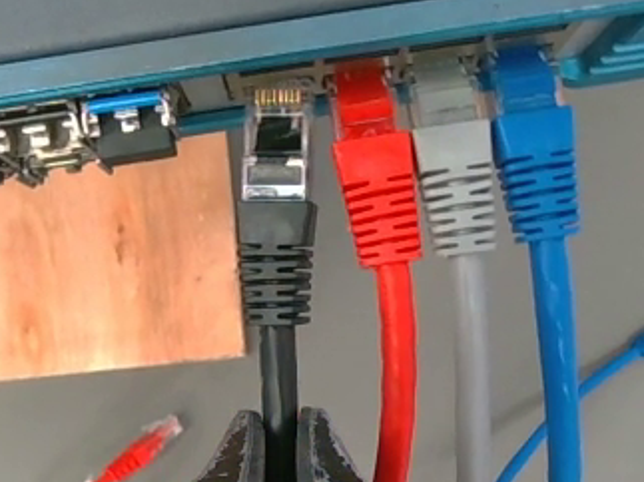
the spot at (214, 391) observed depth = 40.2 centimeters
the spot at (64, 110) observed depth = 12.2 centimeters
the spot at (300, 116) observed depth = 14.0 centimeters
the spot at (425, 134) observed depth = 13.7 centimeters
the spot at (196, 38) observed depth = 11.6 centimeters
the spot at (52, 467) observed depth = 39.2 centimeters
